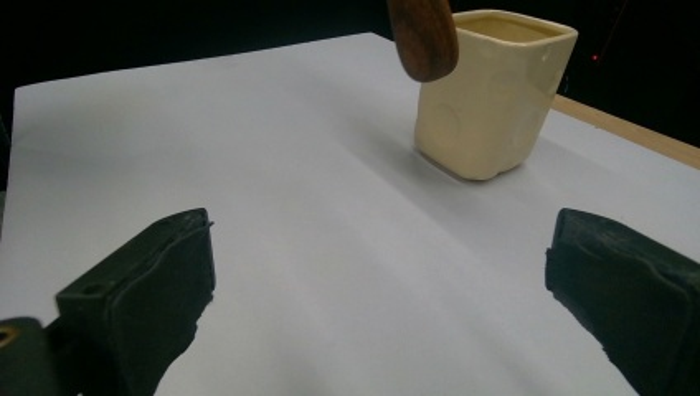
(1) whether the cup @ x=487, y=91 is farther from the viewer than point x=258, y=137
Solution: No.
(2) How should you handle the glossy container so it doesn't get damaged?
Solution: Grip gently and avoid knocking it
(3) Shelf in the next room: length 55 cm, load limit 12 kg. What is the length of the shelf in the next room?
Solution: The shelf in the next room is 55 cm long.
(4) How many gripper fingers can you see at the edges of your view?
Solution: I can see two gripper fingers.
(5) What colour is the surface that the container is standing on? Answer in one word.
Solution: White
